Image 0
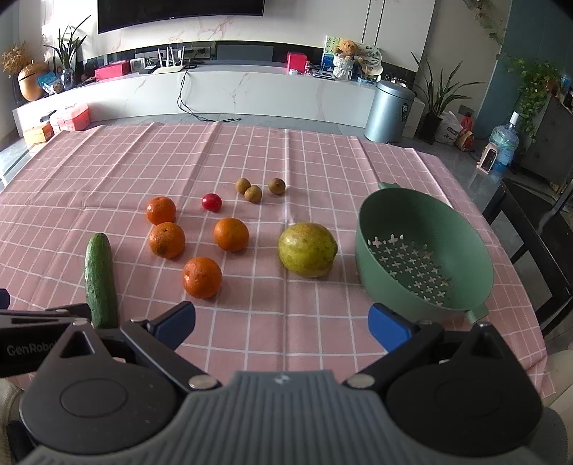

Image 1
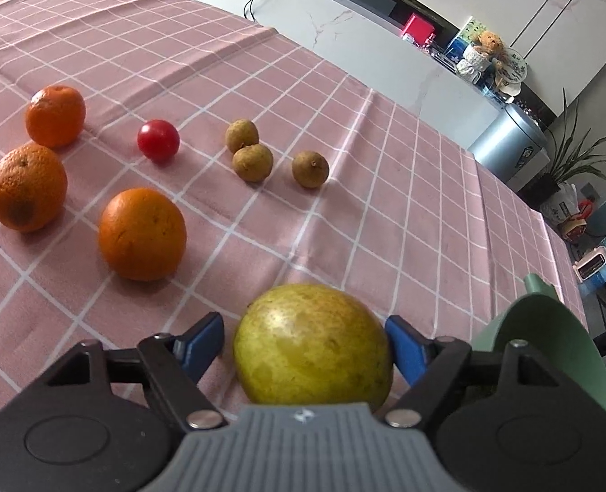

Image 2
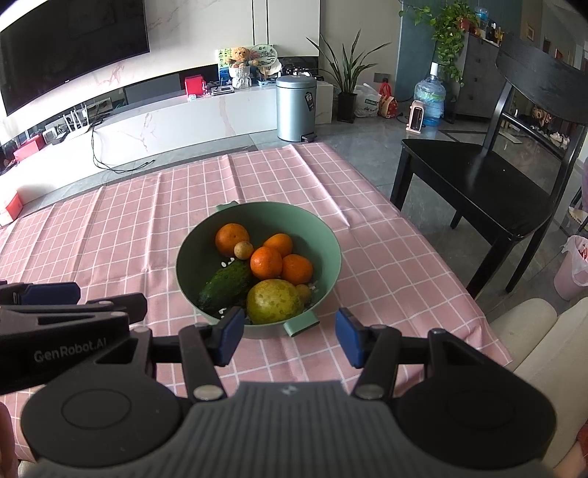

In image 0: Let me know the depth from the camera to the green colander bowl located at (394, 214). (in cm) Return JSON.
{"value_cm": 37.5}

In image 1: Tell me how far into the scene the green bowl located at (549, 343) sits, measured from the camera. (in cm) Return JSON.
{"value_cm": 18.3}

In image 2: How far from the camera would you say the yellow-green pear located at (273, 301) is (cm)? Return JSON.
{"value_cm": 29.9}

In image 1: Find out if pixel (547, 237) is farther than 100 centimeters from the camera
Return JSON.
{"value": false}

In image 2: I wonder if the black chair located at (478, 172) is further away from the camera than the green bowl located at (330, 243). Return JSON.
{"value": true}

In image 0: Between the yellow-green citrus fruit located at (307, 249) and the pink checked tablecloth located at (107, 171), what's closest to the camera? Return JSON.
{"value": "yellow-green citrus fruit"}

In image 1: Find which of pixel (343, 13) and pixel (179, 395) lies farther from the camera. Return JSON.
{"value": "pixel (343, 13)"}

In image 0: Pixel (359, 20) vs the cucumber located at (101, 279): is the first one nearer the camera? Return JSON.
{"value": false}

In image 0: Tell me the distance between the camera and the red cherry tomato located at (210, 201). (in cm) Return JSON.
{"value_cm": 38.4}

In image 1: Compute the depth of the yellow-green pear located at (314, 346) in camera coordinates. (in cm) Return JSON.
{"value_cm": 10.5}

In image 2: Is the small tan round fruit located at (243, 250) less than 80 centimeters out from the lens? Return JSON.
{"value": true}

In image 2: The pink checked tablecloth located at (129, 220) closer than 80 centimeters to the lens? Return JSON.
{"value": true}

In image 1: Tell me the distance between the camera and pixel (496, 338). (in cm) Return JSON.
{"value_cm": 12.0}

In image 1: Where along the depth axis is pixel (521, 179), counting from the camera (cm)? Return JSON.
{"value_cm": 154.7}

